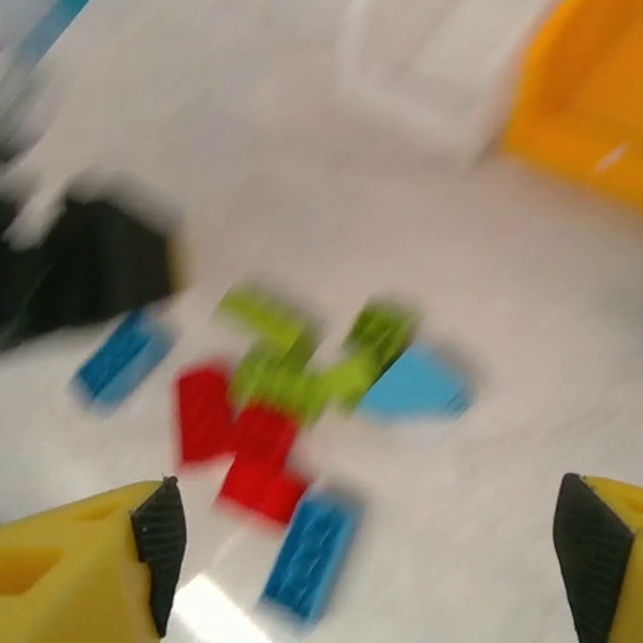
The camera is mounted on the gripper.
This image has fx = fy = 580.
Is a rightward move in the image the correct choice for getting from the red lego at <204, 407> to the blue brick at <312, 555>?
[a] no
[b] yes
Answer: b
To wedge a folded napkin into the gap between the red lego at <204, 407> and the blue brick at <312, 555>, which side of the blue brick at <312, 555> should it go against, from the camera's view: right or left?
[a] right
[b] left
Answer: b
